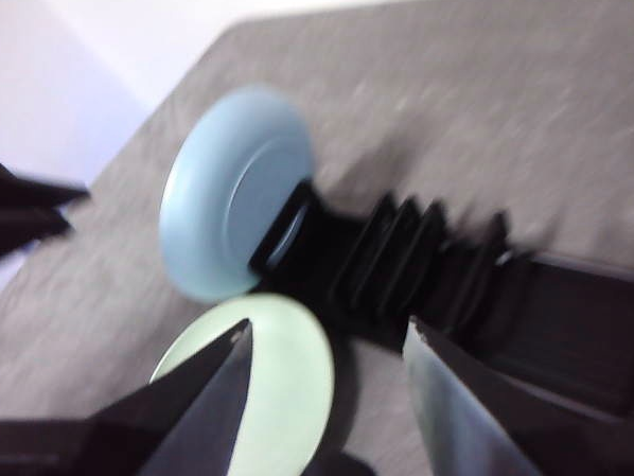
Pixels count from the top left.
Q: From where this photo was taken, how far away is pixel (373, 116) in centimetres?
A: 59.0 cm
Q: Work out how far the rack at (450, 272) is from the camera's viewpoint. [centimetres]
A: 40.6 cm
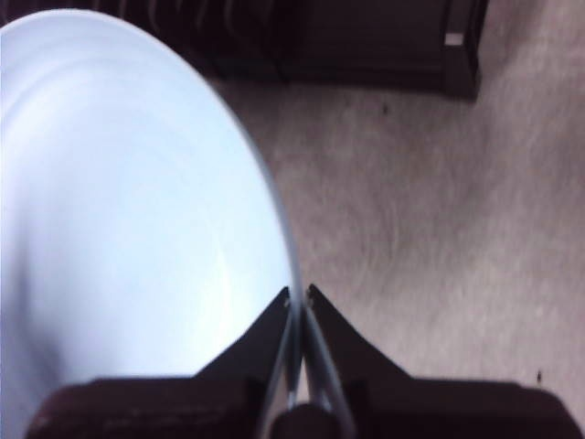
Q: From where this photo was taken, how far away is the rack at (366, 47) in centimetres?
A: 24.9 cm
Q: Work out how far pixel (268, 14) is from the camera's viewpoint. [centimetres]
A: 24.2 cm
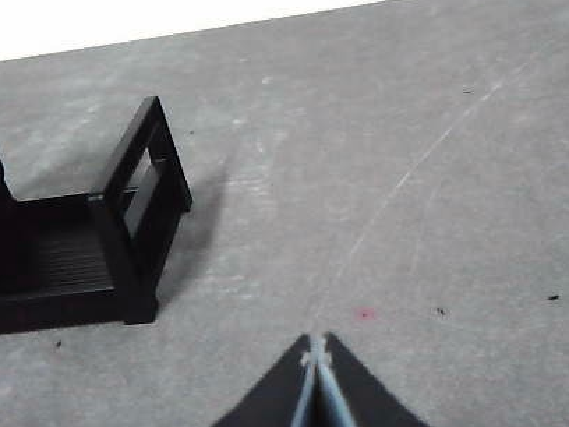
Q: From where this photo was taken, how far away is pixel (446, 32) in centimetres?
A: 61.3 cm
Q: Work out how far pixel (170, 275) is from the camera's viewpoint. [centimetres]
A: 36.8 cm
